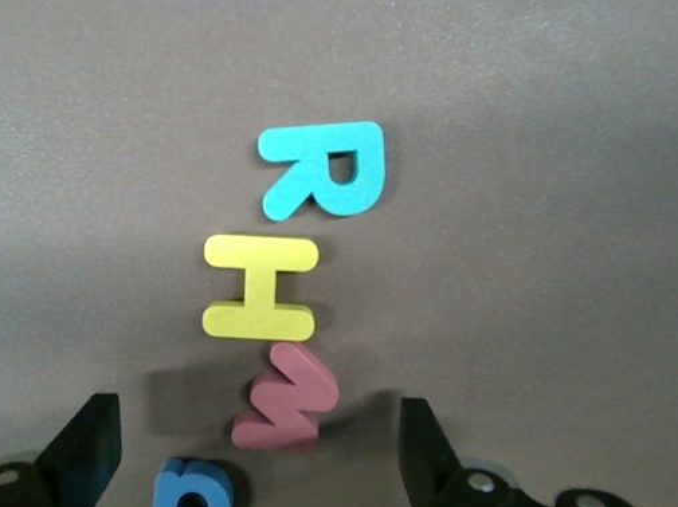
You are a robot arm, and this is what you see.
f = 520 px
Q: In order to align with the blue letter located at column 308, row 146, should the arm translate left or right?
A: right
